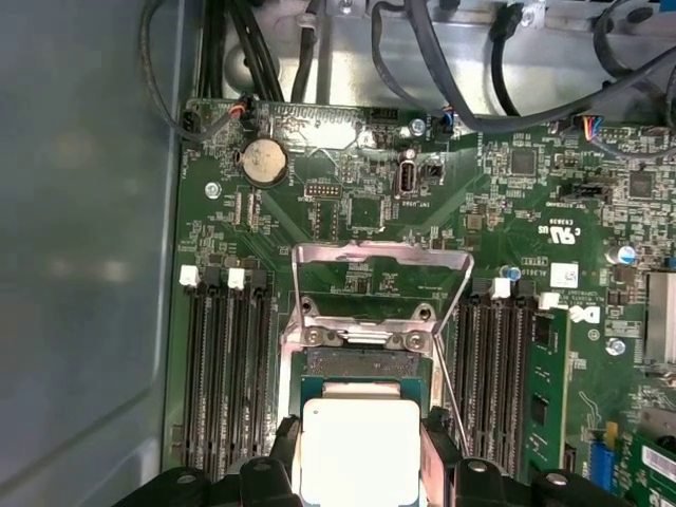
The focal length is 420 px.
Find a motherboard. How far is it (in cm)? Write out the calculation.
Location: (520, 245)
Edges: (173, 287), (658, 309)
Apparent span = sqrt((658 - 173)^2 + (309 - 287)^2) = 485 px
Actual span ≈ 22.7 cm
Distance from the camera = focal length * actual span / apparent span = 420 * 22.7 / 485 = 19.7 cm
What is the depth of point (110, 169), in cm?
13.8
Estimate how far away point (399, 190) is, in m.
0.187
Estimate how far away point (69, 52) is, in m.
0.111
